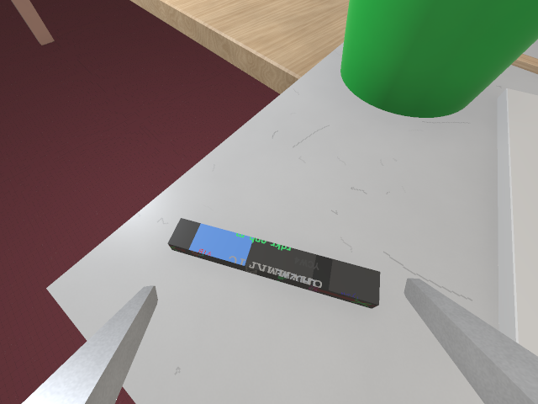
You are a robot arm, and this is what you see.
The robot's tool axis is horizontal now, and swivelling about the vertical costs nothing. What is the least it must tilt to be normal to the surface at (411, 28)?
7 degrees
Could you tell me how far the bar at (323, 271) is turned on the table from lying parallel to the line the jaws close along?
18 degrees
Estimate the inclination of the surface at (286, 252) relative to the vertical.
90 degrees
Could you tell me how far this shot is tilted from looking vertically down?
33 degrees
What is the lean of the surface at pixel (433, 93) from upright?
8 degrees
